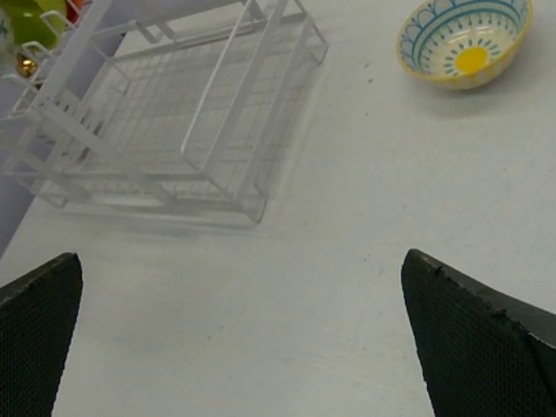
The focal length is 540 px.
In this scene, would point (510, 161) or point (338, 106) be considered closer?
point (510, 161)

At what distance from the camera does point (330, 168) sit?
0.563 m

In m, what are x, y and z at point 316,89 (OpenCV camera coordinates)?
(0.045, -0.140, 0.633)

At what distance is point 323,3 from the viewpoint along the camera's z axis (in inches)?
28.03

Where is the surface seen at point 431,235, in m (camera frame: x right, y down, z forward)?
(0.130, 0.022, 0.467)

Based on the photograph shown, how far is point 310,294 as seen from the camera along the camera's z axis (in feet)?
1.639

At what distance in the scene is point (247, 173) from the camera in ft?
1.881

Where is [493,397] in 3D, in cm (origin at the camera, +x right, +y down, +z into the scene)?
(3.8, 3.3, 9.9)

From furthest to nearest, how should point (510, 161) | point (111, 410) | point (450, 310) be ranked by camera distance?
point (111, 410) → point (510, 161) → point (450, 310)

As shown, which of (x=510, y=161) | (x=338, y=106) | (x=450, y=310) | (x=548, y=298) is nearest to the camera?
(x=450, y=310)

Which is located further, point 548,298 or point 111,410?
point 111,410

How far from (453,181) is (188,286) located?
291mm

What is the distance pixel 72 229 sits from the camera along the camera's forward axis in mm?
754

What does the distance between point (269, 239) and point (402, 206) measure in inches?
5.51

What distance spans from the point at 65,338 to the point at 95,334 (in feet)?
1.730

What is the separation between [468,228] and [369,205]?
9.5cm

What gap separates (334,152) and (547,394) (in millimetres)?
496

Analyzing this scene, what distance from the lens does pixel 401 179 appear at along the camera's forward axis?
1.676 ft

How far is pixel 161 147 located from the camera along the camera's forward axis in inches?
29.10

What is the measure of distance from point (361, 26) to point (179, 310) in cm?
39.3

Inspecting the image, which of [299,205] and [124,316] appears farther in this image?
[124,316]

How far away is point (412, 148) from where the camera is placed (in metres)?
0.522

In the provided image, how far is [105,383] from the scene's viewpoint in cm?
57.5
